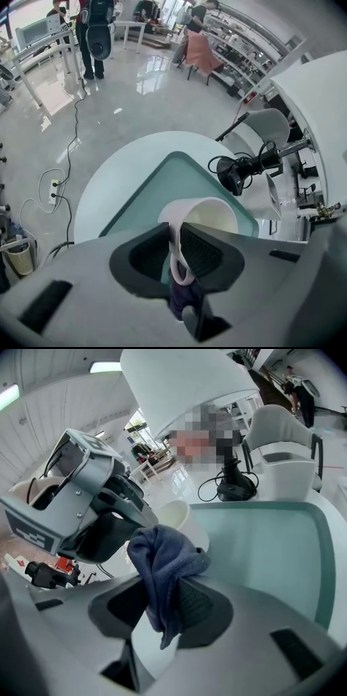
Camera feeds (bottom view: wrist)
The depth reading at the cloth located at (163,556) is 9.5 centimeters.
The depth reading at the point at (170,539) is 10.3 centimeters.
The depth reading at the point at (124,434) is 351.2 centimeters.
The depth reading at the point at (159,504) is 200.6 centimeters.
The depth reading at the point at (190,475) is 210.1 centimeters.
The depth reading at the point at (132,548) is 9.6 centimeters.
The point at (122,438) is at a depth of 351.8 centimeters.
